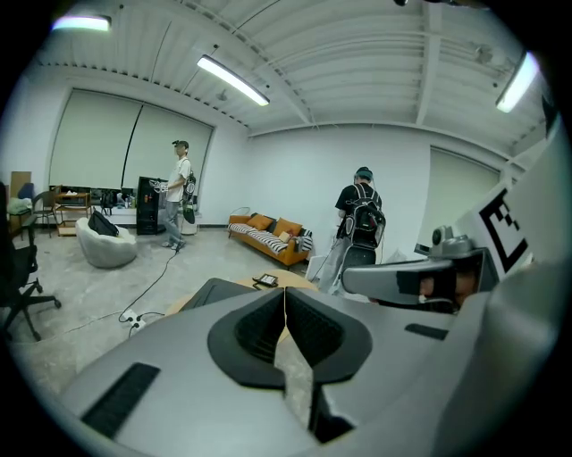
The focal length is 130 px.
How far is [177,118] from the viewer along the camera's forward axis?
193.4cm

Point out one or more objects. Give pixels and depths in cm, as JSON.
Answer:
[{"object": "backpack", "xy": [214, 291], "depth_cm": 51.2}]

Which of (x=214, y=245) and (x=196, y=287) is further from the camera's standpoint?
(x=214, y=245)

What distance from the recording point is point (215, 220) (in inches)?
130.32

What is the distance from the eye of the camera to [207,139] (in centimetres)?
264.7

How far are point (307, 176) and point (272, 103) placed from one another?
5.064 ft

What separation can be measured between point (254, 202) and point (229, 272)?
77.30 inches

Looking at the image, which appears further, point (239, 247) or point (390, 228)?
point (239, 247)

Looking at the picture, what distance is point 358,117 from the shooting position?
1658 mm

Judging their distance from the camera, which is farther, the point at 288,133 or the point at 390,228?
the point at 288,133

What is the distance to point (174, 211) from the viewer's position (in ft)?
5.381

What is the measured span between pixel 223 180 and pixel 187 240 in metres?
1.738

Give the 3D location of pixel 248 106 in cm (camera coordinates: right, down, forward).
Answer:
(-70.9, -238.6, 216.4)

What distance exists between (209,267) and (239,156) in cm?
291.3

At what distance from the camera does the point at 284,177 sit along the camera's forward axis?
270.6 cm

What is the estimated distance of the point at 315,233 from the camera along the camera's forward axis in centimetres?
230.1

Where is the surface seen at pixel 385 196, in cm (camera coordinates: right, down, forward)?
(146.2, -39.9, 165.7)

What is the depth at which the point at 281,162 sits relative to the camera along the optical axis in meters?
2.752
